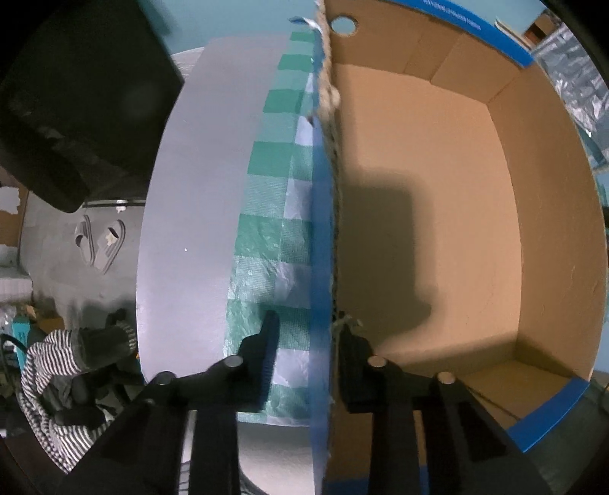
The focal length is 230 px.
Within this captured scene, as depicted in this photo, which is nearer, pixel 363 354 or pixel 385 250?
pixel 363 354

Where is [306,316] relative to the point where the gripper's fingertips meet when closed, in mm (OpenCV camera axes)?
(4, 4, 20)

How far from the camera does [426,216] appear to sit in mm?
159

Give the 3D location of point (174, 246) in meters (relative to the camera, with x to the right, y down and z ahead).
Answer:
(-0.093, -0.008, 0.153)

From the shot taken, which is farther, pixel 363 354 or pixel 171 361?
pixel 171 361

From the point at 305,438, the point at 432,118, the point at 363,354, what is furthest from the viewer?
the point at 432,118

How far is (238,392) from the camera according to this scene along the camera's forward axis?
0.221ft

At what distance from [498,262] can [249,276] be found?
0.215 meters

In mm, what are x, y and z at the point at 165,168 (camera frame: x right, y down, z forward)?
(-111, -72, 157)

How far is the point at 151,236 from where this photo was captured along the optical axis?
0.153 m

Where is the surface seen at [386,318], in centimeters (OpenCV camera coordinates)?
(5.9, 4.3, 15.3)

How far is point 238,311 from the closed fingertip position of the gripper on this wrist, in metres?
0.047

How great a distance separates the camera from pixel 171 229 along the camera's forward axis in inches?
6.06

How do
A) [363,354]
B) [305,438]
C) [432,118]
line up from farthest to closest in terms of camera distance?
[432,118], [305,438], [363,354]

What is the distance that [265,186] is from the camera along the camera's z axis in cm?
15.8

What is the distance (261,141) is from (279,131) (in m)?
0.016

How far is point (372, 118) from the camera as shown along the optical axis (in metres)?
0.165

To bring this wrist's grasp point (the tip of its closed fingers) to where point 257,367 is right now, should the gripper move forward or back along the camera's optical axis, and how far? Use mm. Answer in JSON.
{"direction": "back", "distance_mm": 52}

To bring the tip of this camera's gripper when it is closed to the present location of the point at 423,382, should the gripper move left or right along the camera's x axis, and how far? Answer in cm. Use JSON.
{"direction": "right", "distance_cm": 4.6}

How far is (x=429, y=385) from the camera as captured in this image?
2.66 inches

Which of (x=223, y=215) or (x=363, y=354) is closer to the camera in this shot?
(x=363, y=354)

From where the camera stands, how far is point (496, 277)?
0.514ft

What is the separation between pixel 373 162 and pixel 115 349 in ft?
2.899

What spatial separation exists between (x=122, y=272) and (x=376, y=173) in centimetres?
111.0

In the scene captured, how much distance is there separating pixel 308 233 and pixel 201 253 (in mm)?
76

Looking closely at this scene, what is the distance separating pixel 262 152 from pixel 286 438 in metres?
0.222

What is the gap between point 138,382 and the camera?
0.696 metres
